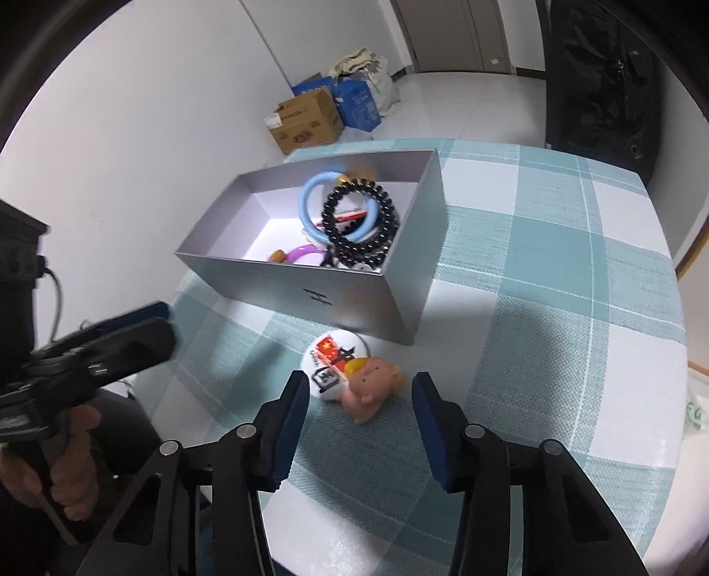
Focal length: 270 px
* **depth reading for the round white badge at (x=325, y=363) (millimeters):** 152
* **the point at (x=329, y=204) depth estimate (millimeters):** 162
